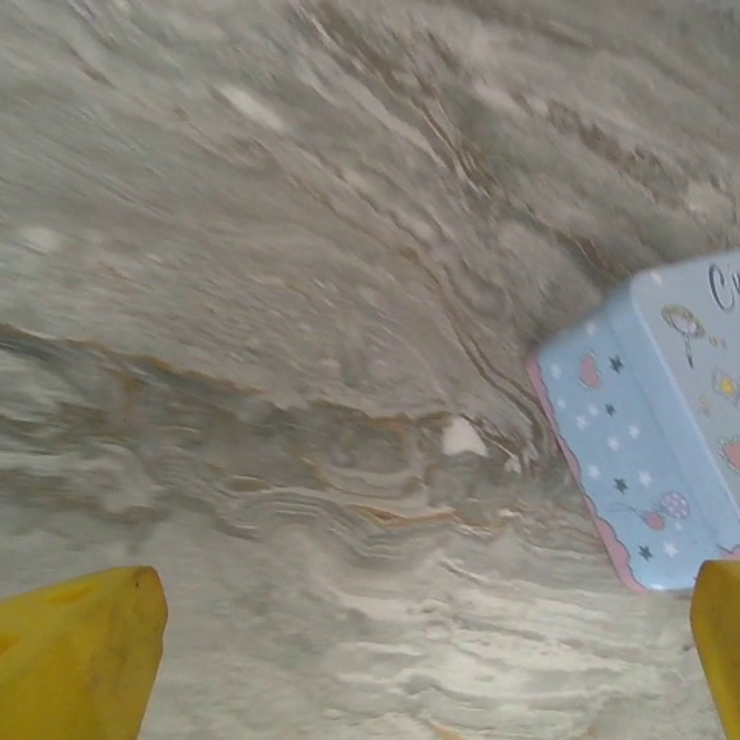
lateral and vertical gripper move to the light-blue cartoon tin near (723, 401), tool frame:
12.1 cm right, 4.4 cm down
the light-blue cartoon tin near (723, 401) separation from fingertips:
19.1 cm
